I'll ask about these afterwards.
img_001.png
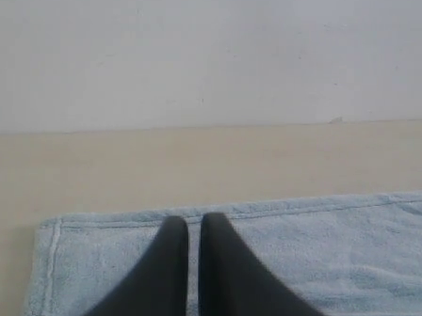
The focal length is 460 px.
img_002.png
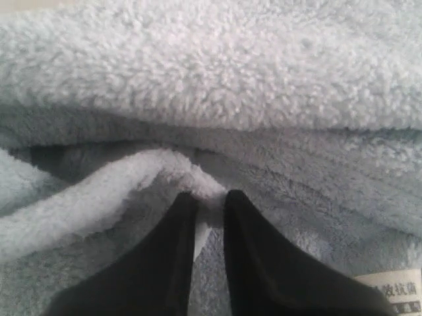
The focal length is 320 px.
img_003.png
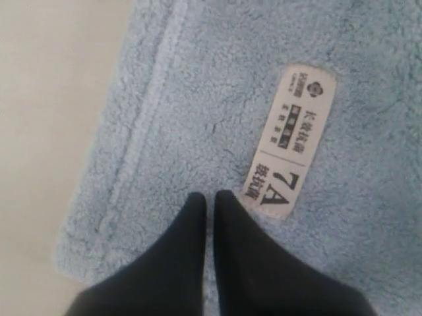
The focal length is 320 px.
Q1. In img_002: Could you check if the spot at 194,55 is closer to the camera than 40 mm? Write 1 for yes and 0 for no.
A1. 0

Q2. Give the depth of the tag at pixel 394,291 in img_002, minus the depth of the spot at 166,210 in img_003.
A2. -24 mm

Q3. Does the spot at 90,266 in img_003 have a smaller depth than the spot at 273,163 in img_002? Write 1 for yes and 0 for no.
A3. 0

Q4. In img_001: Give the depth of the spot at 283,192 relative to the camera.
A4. 556 mm

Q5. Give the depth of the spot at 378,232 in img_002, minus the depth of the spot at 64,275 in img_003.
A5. -28 mm

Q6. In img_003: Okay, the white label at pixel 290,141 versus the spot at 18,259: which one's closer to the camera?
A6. the white label at pixel 290,141

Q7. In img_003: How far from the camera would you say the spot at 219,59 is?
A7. 132 mm

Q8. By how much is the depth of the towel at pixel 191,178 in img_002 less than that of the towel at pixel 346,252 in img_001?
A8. 334 mm

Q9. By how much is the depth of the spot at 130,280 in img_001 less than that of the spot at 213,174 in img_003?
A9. 51 mm

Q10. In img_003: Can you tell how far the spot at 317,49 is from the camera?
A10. 126 mm

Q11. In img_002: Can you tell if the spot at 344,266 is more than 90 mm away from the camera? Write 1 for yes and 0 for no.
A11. 1

